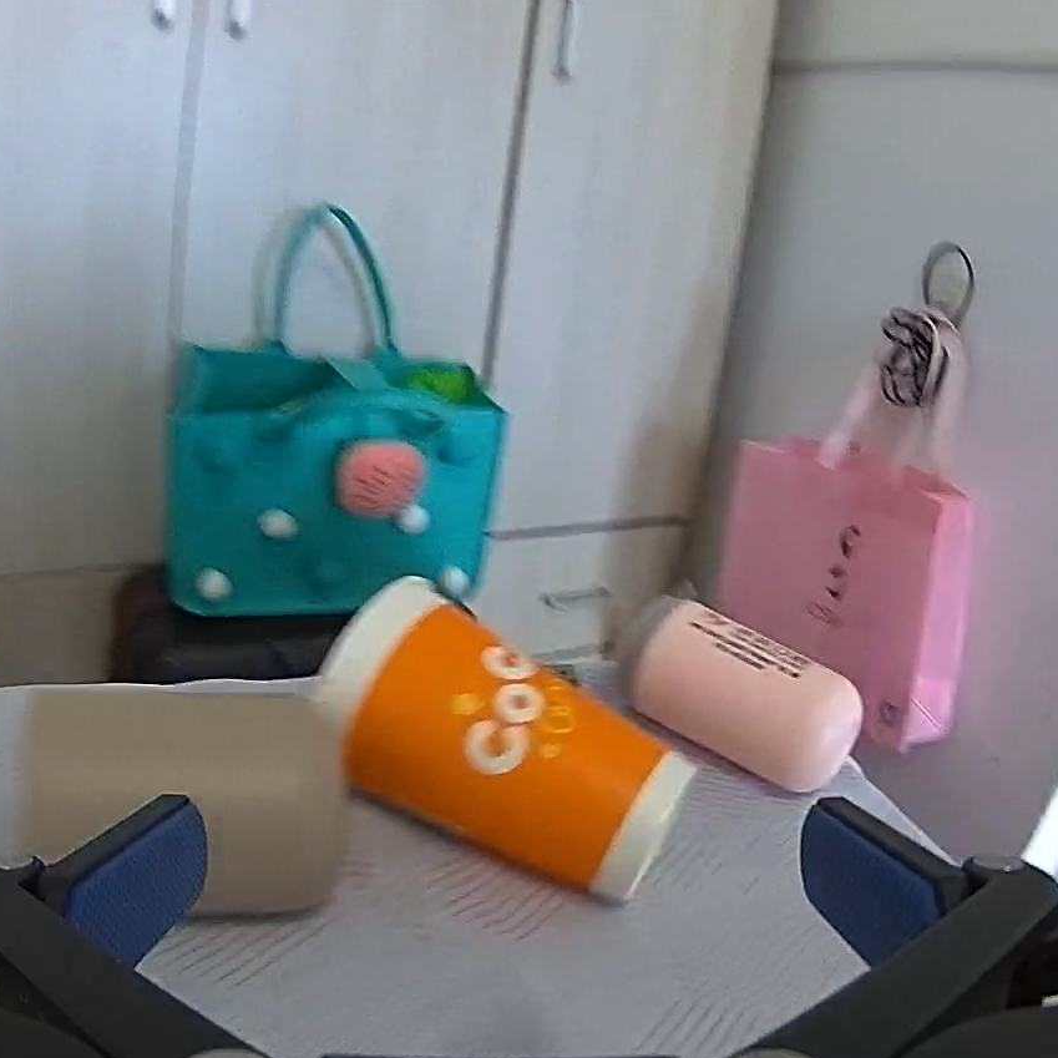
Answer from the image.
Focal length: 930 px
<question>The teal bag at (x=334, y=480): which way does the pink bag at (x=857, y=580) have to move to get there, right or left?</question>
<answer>left</answer>
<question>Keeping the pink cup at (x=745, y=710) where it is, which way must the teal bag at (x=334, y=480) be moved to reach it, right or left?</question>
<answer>right</answer>
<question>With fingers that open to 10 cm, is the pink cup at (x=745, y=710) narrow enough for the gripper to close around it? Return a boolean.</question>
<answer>true</answer>
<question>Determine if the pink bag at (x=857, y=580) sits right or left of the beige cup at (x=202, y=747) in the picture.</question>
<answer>right</answer>
